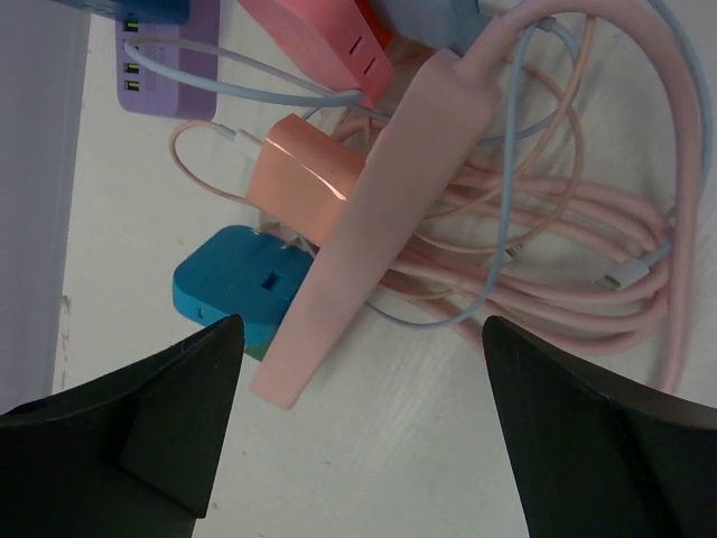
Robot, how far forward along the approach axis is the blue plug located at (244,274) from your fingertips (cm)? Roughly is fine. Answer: 6 cm
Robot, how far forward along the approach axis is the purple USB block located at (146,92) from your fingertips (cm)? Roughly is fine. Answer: 16 cm
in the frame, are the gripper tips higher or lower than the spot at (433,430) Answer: higher
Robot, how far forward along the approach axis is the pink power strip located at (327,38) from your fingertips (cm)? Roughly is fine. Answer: 8 cm
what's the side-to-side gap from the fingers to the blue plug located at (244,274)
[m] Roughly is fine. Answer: 0.06 m left
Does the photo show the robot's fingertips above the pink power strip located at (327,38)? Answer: no
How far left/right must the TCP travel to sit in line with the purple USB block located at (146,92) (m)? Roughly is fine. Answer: 0.13 m left
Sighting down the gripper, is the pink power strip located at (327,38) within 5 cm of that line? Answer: no
